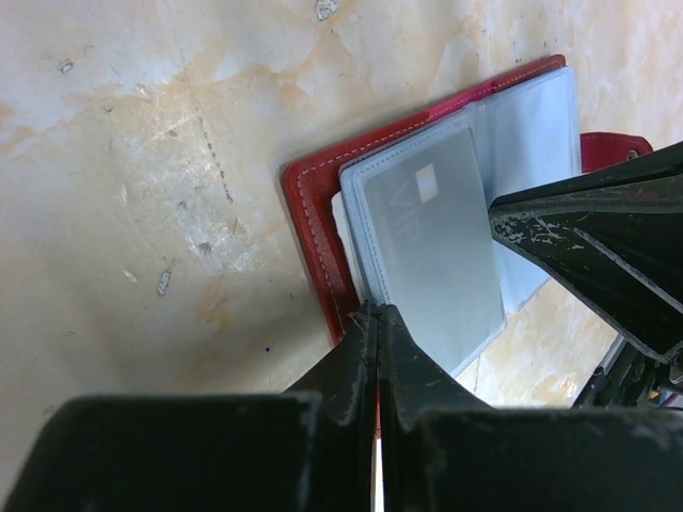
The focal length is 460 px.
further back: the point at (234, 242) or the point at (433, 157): the point at (433, 157)
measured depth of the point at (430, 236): 15.9 centimeters
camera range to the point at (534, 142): 19.3 centimeters
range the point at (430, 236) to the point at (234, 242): 6.9 centimeters
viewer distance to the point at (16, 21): 8.9 centimeters
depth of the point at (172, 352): 11.8 centimeters
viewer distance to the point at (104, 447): 3.3 centimeters
